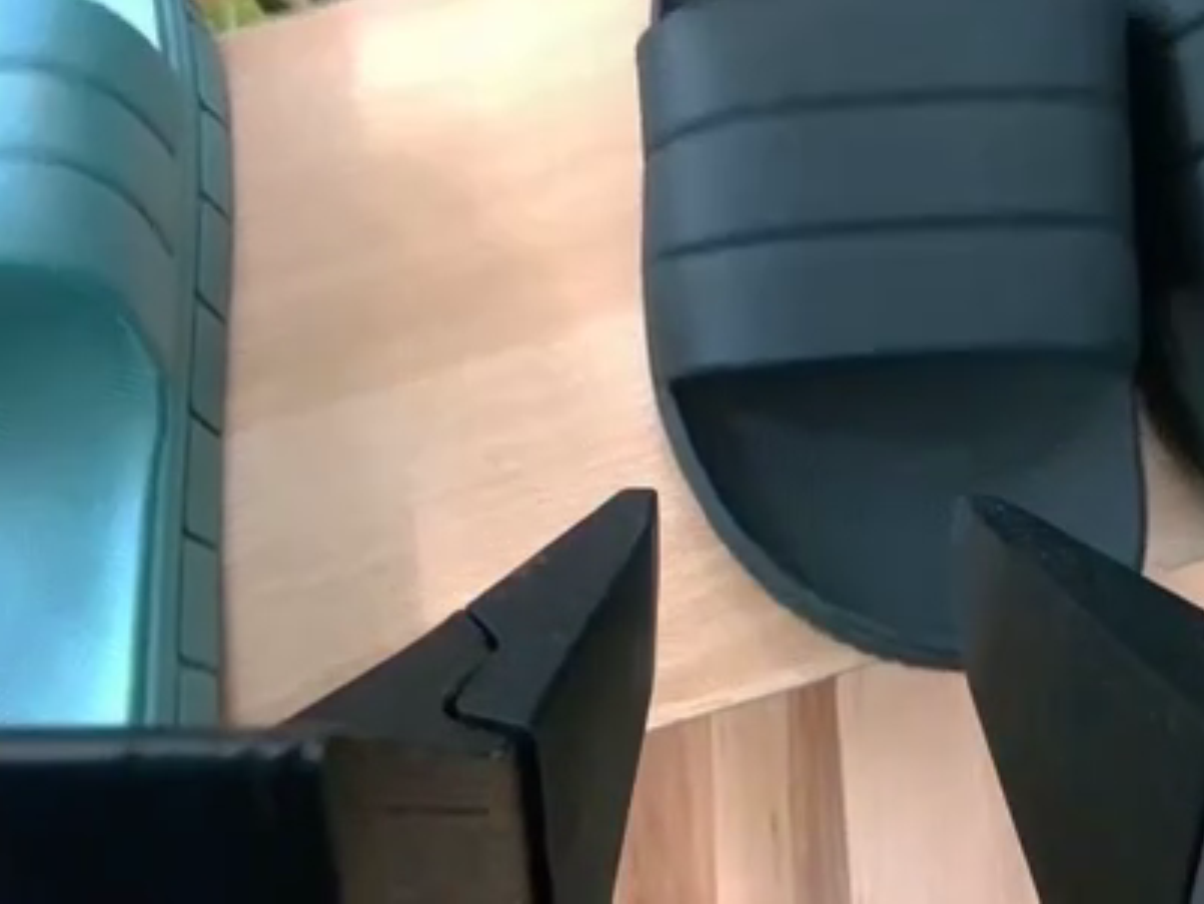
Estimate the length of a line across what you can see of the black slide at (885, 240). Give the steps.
Actual span ≈ 8.8 cm
Edges: (646, 247), (1129, 234)
Span in the image = √((1129 - 646)² + (247 - 234)²) = 483 px
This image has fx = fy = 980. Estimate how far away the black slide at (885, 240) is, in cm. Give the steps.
Depth = focal length · actual span / span in the image = 980 · 8.8 / 483 = 17.9 cm
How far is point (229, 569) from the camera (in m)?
0.211
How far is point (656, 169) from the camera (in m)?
0.185
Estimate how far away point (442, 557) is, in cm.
21.0
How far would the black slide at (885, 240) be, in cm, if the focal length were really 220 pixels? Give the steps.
Depth = focal length · actual span / span in the image = 220 · 8.8 / 483 = 4.0 cm
